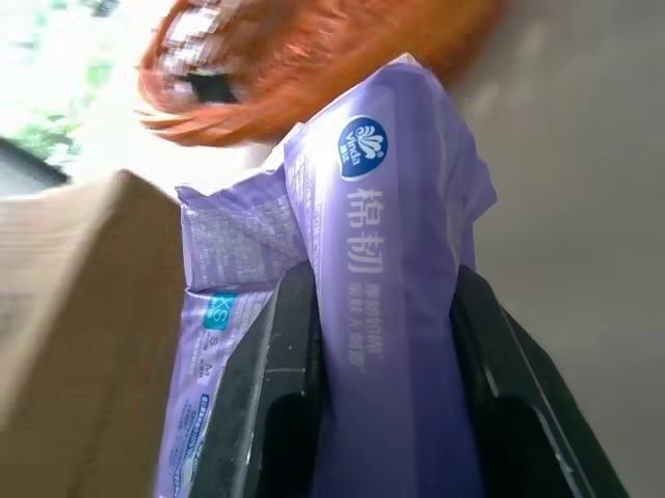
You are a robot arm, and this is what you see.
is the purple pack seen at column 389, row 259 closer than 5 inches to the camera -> yes
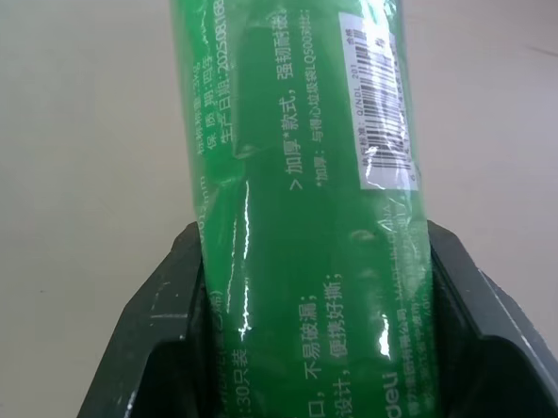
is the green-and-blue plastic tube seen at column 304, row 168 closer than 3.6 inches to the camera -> yes
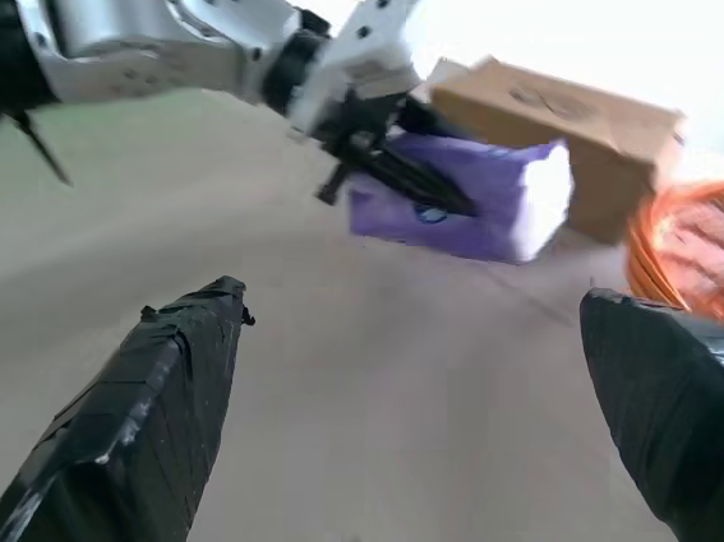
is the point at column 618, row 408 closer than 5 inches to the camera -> yes
